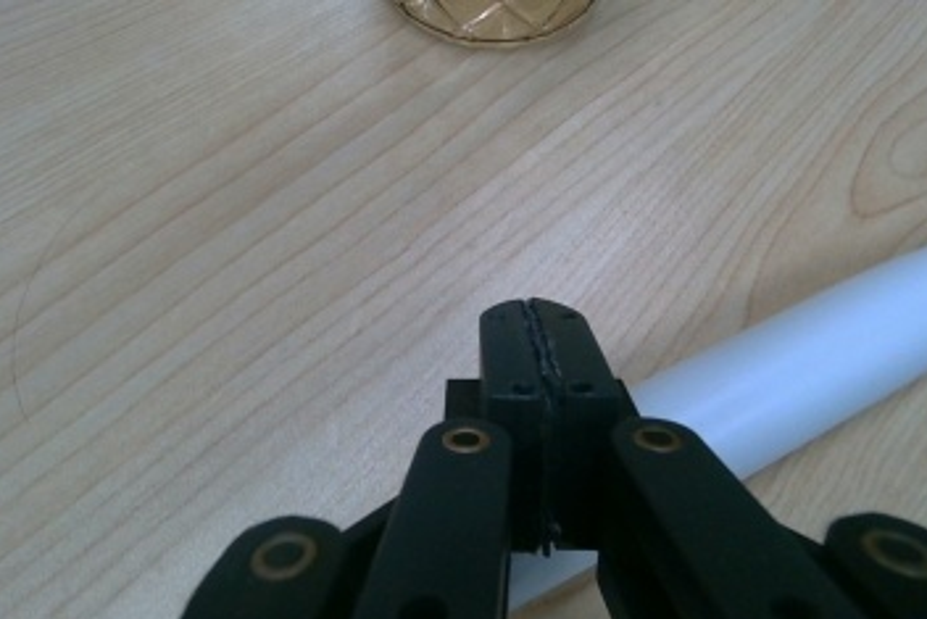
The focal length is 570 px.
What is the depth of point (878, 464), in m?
0.12
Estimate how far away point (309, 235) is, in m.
0.14
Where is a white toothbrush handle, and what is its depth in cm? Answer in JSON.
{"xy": [830, 362], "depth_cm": 12.0}
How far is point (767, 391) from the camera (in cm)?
11.4
